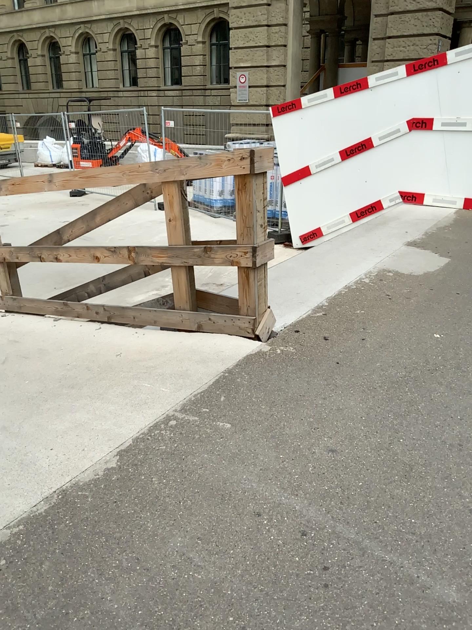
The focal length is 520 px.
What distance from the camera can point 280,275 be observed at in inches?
167

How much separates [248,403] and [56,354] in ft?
4.73

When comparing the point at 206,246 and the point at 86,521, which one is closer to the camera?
the point at 86,521

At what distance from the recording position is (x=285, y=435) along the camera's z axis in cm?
230

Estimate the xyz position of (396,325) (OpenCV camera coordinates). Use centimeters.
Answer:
(103, 8, 338)

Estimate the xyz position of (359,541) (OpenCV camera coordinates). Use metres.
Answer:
(0.41, 0.77, 1.76)

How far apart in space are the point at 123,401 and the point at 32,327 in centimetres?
175

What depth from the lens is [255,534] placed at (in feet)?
5.87

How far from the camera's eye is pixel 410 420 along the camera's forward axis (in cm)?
241

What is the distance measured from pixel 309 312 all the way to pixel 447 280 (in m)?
1.36

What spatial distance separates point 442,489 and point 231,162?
1.93 meters

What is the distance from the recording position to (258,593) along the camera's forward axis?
5.17ft

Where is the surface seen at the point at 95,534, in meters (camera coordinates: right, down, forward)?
(-0.48, 0.75, 1.78)

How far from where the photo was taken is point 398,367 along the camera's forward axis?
2.88m

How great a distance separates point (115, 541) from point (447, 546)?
43.8 inches

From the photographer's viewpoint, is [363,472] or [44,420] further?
[44,420]

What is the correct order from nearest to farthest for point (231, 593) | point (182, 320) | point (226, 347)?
point (231, 593), point (226, 347), point (182, 320)

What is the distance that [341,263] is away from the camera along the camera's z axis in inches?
180

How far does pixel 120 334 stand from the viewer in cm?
354

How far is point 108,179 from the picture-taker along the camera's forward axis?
134 inches

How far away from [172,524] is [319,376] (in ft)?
4.01

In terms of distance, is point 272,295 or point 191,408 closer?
point 191,408

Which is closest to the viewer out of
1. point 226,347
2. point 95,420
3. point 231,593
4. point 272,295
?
point 231,593
